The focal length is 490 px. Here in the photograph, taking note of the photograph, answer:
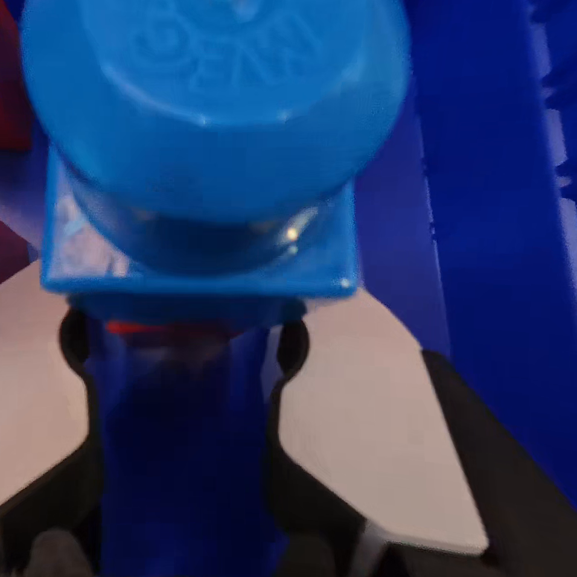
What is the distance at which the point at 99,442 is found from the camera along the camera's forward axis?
70mm

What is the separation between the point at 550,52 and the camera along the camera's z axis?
0.452 feet

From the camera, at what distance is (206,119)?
1.26 inches

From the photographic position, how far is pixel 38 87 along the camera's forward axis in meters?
0.033

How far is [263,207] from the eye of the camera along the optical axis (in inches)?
1.45

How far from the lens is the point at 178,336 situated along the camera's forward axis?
0.152 metres

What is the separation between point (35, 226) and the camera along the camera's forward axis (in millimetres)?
148

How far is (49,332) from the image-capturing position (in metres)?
0.084

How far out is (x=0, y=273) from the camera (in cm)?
11.2
